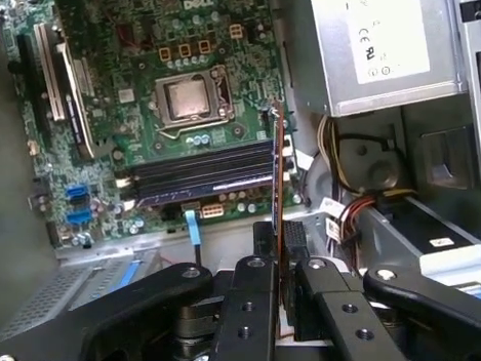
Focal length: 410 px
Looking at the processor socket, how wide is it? about 4.8 cm
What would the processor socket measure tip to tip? about 6.7 cm
